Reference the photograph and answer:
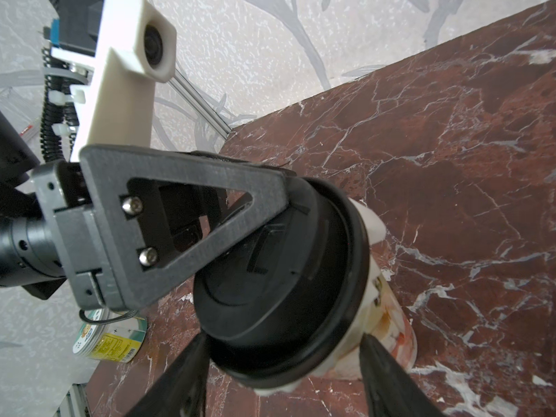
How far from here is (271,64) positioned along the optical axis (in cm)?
55.1

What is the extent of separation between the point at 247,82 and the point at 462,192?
55.1 cm

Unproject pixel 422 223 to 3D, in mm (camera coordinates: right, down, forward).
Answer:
(155, 15, 247)

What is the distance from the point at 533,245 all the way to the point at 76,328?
783 mm

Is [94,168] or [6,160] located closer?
[94,168]

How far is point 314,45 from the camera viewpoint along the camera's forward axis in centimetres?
47.9

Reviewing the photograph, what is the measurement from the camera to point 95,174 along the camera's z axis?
91 mm

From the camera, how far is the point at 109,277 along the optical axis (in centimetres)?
10.0

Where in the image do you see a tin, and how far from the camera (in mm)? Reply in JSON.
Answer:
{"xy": [108, 339], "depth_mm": 414}

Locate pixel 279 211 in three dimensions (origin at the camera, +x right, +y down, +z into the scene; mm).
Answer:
(1, 1, 102)

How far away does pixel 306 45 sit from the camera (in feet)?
1.59

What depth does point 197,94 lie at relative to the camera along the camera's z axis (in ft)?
2.36

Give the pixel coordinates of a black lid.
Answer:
(282, 274)

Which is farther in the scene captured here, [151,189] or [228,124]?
[228,124]

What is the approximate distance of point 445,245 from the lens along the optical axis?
22.2cm

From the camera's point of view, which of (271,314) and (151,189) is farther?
(151,189)

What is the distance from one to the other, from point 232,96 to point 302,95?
0.22 m

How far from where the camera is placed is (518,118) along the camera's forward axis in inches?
9.48

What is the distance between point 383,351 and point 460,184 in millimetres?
238
